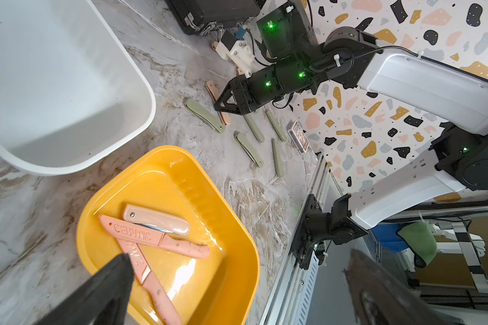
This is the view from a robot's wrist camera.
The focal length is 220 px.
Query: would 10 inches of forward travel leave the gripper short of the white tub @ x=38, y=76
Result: no
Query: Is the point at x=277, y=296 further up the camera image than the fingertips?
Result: no
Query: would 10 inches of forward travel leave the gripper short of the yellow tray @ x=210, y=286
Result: no
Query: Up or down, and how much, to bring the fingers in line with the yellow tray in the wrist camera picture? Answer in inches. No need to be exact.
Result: 10 inches down
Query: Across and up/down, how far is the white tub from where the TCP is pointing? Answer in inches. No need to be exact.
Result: 9 inches to the left, then 1 inch up
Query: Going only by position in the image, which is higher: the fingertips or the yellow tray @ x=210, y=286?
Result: the fingertips
